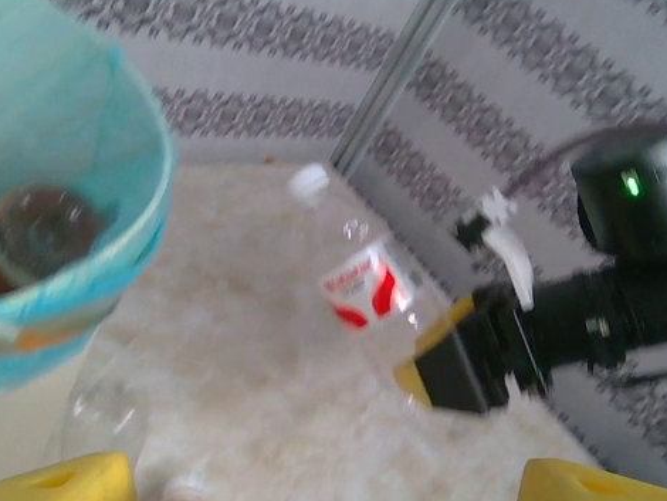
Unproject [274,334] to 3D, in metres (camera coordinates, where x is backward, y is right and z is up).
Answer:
(-0.623, -0.066, -0.094)

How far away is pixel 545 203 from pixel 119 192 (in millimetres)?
686

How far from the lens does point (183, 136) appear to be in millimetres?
769

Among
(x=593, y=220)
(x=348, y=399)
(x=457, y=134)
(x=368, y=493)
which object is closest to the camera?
(x=593, y=220)

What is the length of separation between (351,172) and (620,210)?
751 millimetres

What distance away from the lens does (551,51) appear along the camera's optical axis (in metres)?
0.778

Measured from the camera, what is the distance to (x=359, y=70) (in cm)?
90.1

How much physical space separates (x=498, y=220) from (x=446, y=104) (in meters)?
0.598

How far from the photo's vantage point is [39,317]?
0.161 metres

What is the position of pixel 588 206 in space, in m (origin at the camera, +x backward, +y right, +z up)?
(-0.318, 0.144, 0.025)

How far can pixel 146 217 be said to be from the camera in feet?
0.684

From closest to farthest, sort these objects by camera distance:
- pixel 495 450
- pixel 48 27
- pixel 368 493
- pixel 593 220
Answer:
pixel 48 27 → pixel 593 220 → pixel 368 493 → pixel 495 450

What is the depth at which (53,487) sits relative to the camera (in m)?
0.075

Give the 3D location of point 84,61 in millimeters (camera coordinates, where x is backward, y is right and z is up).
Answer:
(-292, -130, 98)

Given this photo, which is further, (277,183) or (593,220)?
(277,183)

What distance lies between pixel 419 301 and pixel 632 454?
0.585m

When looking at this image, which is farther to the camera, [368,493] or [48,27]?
[368,493]

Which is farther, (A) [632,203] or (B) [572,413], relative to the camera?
(B) [572,413]

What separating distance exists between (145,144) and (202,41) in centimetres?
47.0

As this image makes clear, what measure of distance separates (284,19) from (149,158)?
0.548m

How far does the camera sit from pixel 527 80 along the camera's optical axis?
80.4 cm

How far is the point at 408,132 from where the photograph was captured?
0.948 meters

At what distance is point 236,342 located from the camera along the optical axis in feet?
1.924
